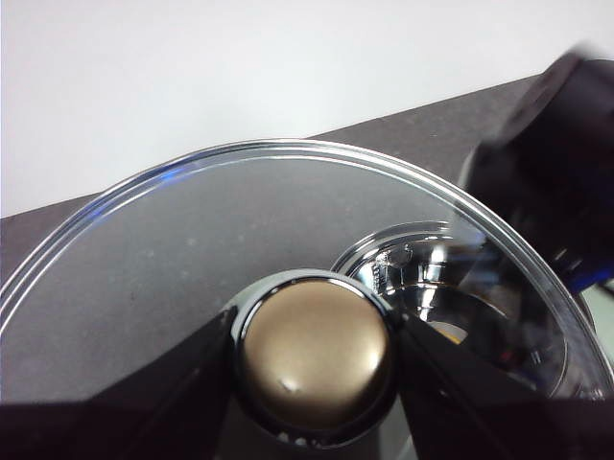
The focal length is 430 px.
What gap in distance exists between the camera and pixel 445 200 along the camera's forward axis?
189 millimetres

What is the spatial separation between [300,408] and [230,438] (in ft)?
0.099

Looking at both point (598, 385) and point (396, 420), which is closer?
point (396, 420)

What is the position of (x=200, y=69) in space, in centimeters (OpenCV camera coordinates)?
(-19.4, -27.4, 74.3)

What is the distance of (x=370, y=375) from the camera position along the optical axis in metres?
0.102

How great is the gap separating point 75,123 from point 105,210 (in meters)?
0.666

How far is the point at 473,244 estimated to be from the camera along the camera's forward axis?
0.619 feet

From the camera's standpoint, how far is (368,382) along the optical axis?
3.98 inches

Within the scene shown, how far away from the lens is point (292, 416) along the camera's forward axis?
9.7cm

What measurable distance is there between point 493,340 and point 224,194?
0.131 m

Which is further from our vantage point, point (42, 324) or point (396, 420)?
point (42, 324)

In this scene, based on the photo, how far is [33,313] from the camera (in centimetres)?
16.3

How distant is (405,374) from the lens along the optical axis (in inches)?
4.29

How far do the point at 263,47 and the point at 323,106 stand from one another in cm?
16.2

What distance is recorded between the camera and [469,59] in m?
0.890

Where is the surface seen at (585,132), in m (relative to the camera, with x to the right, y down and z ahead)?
(0.133, -0.048, 0.215)

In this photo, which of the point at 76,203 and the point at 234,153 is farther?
the point at 76,203
